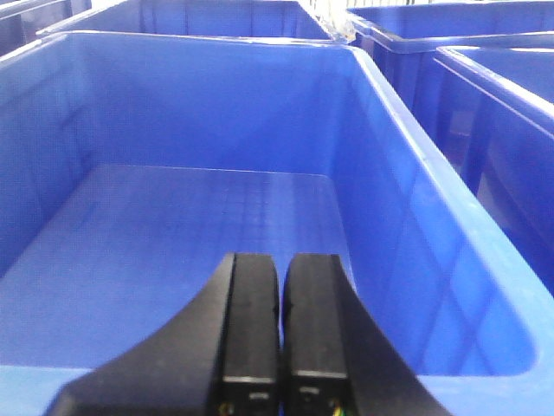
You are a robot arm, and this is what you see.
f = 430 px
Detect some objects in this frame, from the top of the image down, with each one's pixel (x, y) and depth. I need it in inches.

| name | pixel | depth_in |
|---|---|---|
| blue plastic bin | [407, 20] | 32.7 |
| blue plastic bin | [494, 123] | 15.2 |
| blue plastic bin | [131, 165] | 20.7 |

